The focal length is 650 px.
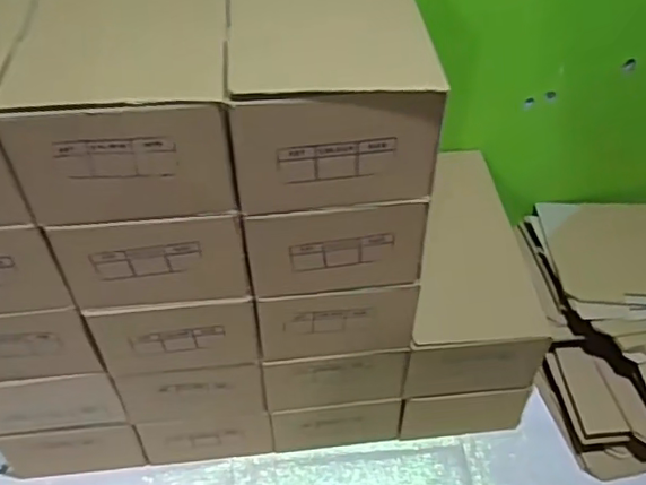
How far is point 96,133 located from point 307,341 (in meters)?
0.277

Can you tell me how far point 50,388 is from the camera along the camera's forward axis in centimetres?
59.9

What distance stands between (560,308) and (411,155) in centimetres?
43.2

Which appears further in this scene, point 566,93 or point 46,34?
point 566,93

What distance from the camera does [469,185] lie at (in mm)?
686

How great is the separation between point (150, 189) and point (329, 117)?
0.132m

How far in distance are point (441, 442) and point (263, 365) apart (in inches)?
10.84

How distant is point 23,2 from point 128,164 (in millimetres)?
158

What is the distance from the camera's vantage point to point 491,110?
0.763m

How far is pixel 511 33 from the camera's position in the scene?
69.8 cm

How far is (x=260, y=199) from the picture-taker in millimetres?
458

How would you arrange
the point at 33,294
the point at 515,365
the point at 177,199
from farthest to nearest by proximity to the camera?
the point at 515,365 → the point at 33,294 → the point at 177,199

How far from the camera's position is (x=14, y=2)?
1.529 ft

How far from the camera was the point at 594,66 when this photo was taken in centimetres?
73.8

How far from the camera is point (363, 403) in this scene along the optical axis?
0.685 metres

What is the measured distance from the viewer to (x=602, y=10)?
68.8 centimetres

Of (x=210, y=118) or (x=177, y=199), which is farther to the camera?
(x=177, y=199)

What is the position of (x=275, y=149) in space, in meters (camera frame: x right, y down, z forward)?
(-0.031, -0.061, 0.424)

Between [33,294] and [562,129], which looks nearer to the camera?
[33,294]

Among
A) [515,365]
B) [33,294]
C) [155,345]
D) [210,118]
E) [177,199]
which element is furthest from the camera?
[515,365]

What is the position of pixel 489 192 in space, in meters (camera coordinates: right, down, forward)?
(0.180, -0.054, 0.704)

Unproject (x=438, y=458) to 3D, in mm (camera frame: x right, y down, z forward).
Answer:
(133, 247, 763)

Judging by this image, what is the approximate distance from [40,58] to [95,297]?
7.50 inches
